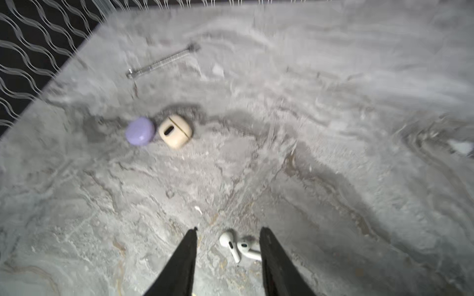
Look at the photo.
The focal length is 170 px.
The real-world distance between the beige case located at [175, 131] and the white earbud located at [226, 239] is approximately 0.16 meters.
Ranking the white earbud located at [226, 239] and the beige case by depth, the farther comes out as the beige case.
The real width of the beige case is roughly 0.04 meters.
